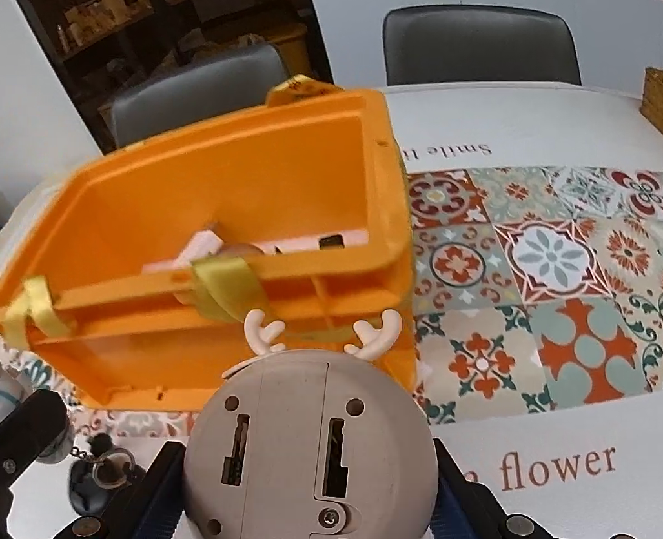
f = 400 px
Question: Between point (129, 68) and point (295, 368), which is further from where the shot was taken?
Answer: Point (129, 68).

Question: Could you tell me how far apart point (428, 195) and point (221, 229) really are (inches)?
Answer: Around 8.5 inches.

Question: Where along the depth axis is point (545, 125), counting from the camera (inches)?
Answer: Around 19.6 inches.

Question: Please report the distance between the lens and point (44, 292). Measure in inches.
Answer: Around 7.2 inches.

